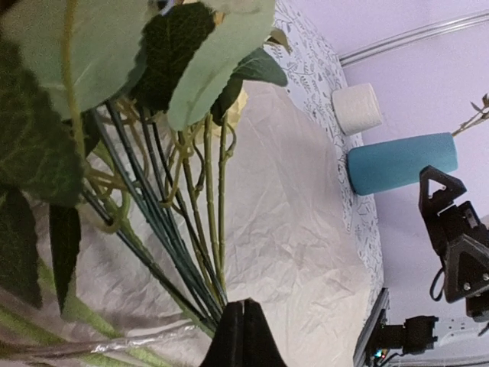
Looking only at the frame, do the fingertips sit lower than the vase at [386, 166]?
yes
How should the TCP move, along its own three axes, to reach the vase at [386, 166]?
right: 0.259m; down: 0.072m; forward: 0.331m
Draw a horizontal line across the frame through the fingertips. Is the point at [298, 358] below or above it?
below
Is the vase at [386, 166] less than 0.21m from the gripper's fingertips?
no
